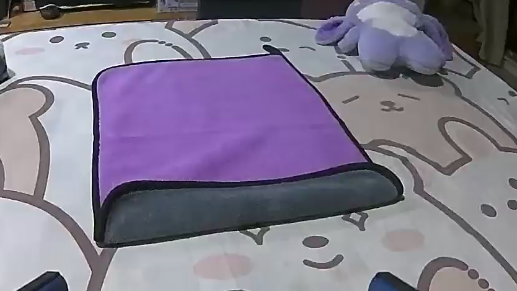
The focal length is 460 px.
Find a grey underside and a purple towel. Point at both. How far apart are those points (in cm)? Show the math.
Grey underside: pixel (142, 215), depth: about 39.1 cm
Purple towel: pixel (225, 123), depth: about 53.8 cm
Difference across the image: about 11.8 cm
Depth difference = 53.8 - 39.1 = 14.7 cm
Total distance = sqrt(difference across the image^2 + depth difference^2) = sqrt(11.8^2 + 14.7^2) = 18.9 cm
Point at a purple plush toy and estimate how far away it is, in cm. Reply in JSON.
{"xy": [383, 28], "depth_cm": 68.7}
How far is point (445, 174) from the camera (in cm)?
49.7
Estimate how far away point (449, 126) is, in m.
0.582
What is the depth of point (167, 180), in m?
0.447
